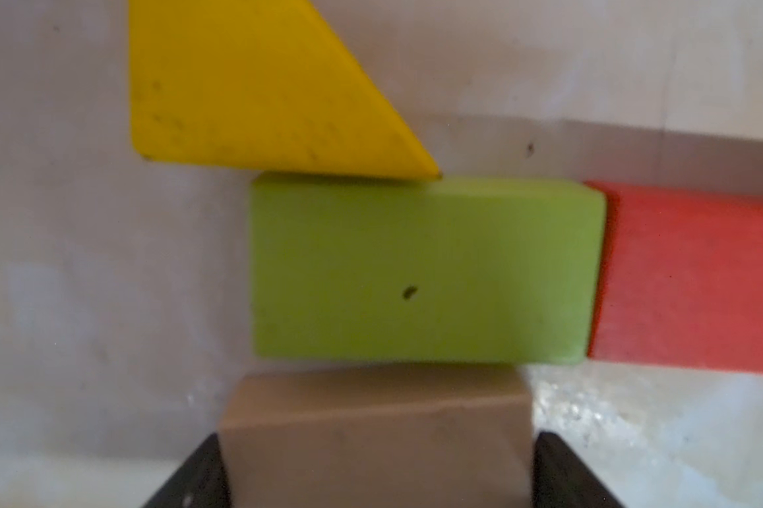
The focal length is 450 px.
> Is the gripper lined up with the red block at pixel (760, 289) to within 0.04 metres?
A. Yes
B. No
B.
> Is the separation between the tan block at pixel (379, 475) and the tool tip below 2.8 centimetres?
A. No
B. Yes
B.
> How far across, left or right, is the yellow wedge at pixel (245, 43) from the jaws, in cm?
1.7 centimetres left
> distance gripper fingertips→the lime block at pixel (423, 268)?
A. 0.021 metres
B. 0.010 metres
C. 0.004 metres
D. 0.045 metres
D.
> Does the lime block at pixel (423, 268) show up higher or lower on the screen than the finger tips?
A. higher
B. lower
A.
